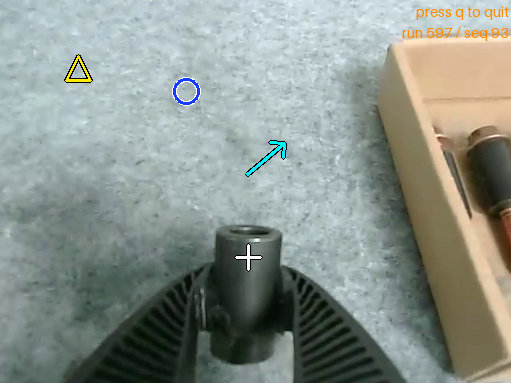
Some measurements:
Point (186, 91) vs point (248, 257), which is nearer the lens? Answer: point (248, 257)
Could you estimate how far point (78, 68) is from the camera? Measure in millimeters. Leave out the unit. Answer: 251
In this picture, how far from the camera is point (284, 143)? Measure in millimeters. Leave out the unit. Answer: 220
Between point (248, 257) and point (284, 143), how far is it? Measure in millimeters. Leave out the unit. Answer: 118
